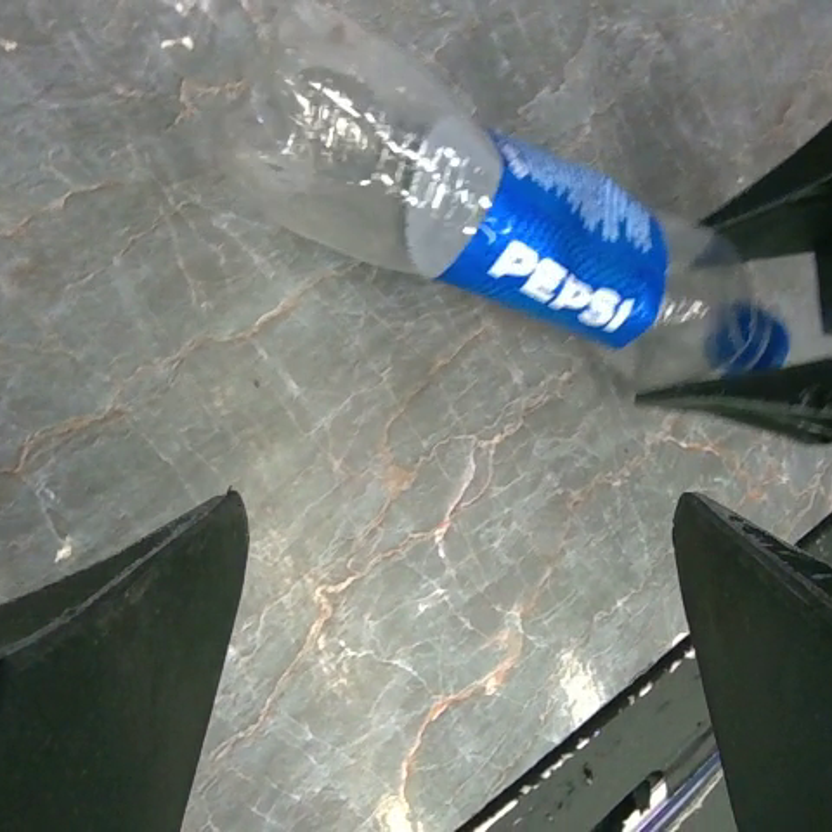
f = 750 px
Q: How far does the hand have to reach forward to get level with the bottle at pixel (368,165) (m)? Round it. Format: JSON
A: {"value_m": 0.10}
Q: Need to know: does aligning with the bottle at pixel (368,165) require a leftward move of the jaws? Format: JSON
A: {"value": true}
